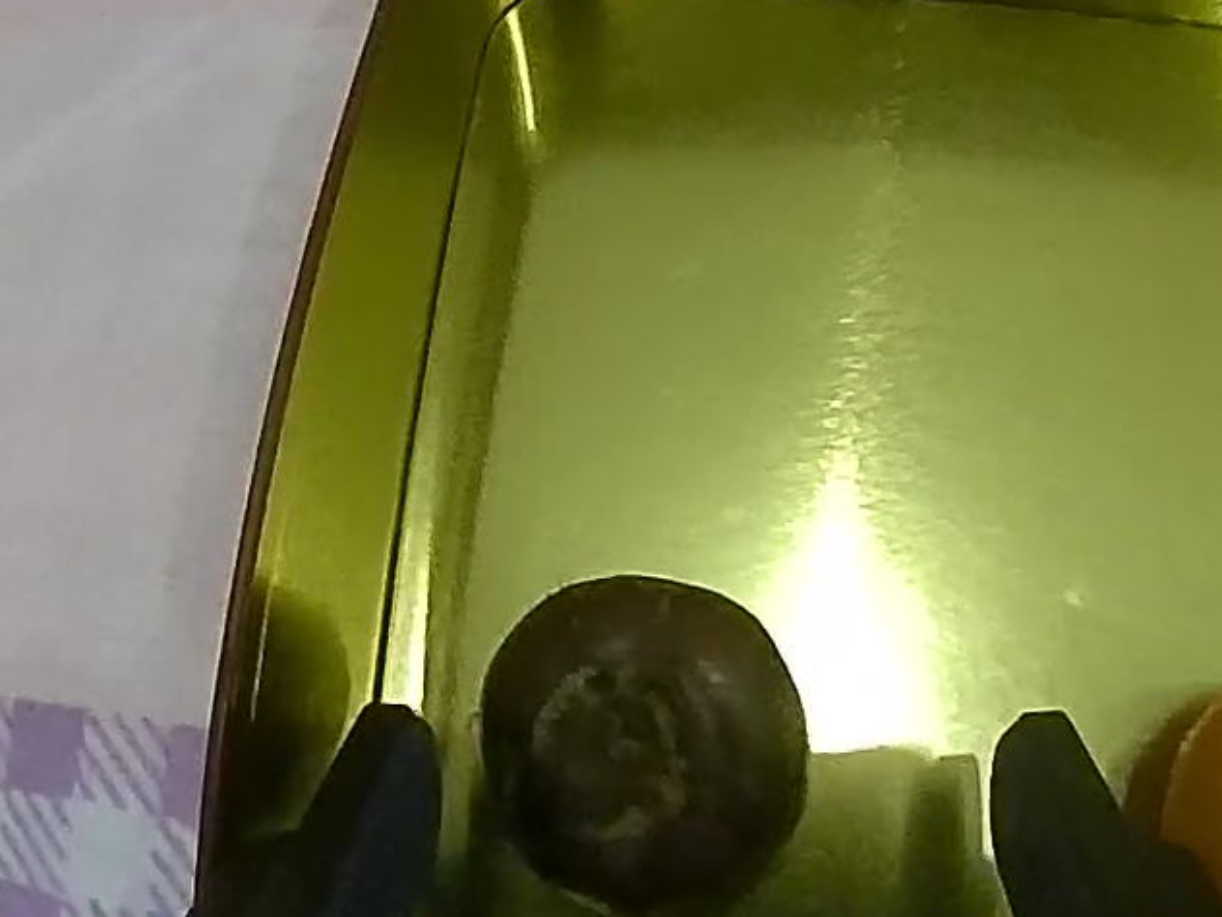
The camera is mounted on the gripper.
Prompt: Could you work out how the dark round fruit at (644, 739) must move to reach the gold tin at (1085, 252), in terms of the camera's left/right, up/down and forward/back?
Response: right: 63 millimetres / up: 59 millimetres / forward: 45 millimetres

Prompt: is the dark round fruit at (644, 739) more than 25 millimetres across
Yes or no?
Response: yes

